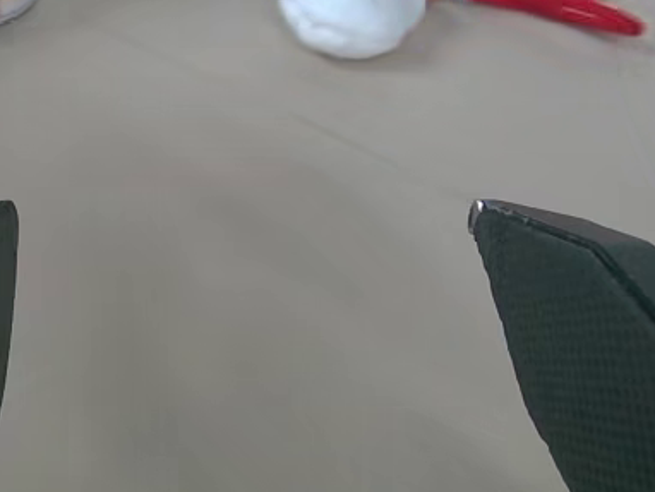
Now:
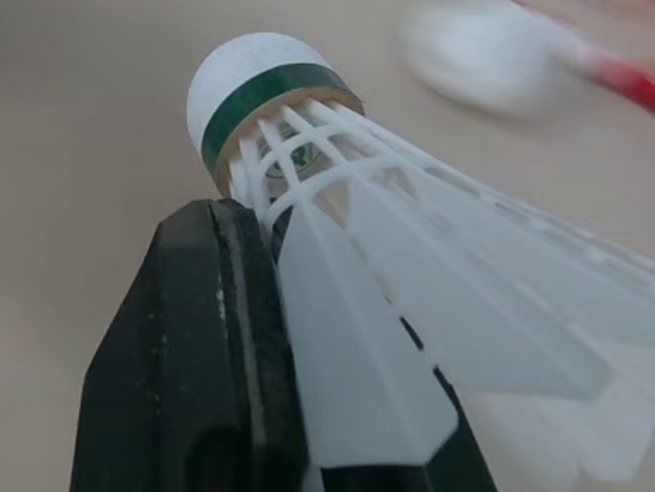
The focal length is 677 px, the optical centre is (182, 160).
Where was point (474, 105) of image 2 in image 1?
[364, 56]
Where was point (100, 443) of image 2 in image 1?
on the gripper
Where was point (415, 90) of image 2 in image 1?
[303, 59]
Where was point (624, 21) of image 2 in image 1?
out of view
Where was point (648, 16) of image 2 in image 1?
out of view
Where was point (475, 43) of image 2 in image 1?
out of view
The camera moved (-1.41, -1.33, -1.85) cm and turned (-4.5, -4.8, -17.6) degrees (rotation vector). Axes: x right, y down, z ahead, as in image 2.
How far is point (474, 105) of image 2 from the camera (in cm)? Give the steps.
Match in image 1: (364, 56)
Lens distortion: small
Without the rotation = (364, 56) rotated by (4.5, 4.8, 17.6) degrees = (461, 70)
Shift in y = 70 - 105 = -35 px
Pixels from centre = 70 - 160 = -90 px
Depth = (focal length × move down - pixels from centre × move ahead) / shift = (677 × (-1.33) - (-90) × (-1.85)) / (-35) = (-900.41 - 166.5) / (-35) = -1066.91 / (-35) = 30.5 cm
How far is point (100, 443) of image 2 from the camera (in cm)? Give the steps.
Match in image 1: it moves with the camera, so can't triangulate
Depth ≈ 6.0 cm
